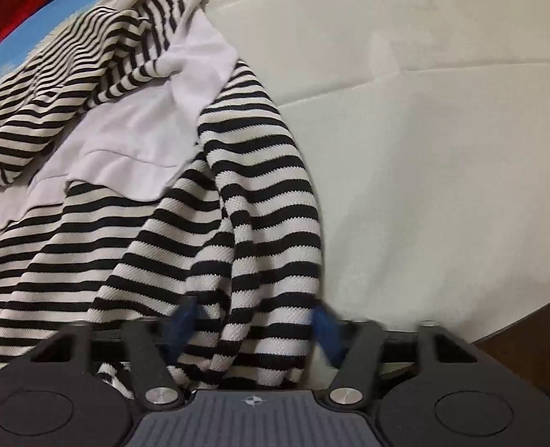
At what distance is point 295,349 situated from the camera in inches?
5.04

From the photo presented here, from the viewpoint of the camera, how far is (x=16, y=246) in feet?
0.676

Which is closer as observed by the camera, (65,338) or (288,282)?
(65,338)

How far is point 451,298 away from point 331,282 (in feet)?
0.238

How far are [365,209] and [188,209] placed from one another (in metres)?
0.102

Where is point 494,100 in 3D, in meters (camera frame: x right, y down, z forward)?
(0.181, -0.100, 0.195)

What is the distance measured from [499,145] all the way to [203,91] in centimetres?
23.2

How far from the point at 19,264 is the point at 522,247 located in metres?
0.383

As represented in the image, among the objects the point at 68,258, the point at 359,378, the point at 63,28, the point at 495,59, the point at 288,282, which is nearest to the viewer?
the point at 359,378

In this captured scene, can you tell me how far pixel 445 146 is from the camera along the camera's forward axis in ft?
0.620

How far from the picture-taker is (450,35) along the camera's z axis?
0.229 meters

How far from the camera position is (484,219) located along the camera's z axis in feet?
0.546

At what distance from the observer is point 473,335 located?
0.474 feet

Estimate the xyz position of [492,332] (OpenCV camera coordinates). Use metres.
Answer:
(0.128, 0.062, 0.142)

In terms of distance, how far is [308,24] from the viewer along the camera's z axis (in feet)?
0.850

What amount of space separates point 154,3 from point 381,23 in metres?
0.274

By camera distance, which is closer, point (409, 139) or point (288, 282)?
point (288, 282)

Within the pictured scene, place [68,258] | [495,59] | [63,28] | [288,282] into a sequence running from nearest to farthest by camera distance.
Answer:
[288,282] → [68,258] → [495,59] → [63,28]

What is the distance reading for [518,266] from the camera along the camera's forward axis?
0.151 meters

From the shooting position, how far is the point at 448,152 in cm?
18.7

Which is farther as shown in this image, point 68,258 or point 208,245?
point 68,258

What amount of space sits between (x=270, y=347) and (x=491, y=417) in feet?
0.329

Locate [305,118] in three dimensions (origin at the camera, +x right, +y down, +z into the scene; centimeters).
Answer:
(2.2, -7.5, 21.5)
